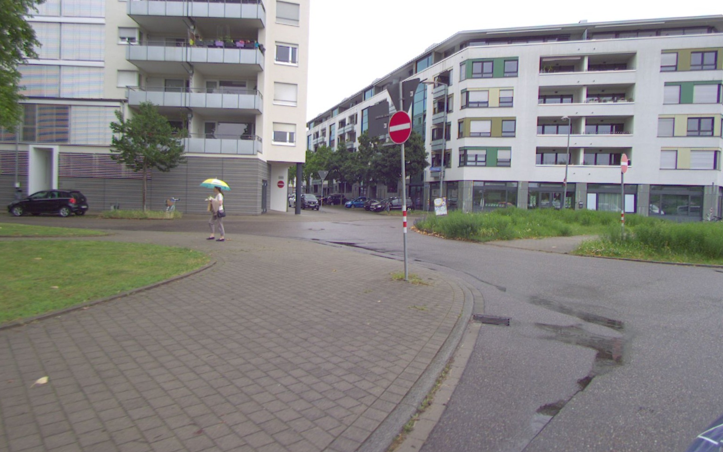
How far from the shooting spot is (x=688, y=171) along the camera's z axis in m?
42.0

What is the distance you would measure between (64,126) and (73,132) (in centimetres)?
77

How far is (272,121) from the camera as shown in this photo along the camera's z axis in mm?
32100

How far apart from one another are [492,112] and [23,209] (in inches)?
1528

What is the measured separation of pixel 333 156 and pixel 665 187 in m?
38.3

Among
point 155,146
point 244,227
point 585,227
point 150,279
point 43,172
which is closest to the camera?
point 150,279

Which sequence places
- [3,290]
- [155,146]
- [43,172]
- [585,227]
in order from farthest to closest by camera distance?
[43,172] → [155,146] → [585,227] → [3,290]

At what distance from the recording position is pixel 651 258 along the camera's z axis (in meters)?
13.4

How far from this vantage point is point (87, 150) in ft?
93.8

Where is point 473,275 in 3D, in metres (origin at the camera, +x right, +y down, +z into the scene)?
(2.34, 0.99, 9.88)

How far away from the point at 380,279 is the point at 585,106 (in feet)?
138

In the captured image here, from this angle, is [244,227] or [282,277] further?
[244,227]

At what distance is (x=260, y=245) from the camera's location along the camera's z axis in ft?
43.7

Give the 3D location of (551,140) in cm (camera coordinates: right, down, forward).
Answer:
(1781, -781, 4439)

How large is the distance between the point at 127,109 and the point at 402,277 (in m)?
26.4

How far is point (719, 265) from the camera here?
12688mm

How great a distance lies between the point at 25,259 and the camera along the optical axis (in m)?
8.08

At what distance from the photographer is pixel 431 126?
52412 millimetres

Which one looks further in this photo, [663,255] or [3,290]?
[663,255]

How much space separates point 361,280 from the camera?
831cm

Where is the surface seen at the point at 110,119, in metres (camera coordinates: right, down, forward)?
(-15.93, -6.52, 28.48)

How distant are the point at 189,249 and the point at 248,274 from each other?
339cm
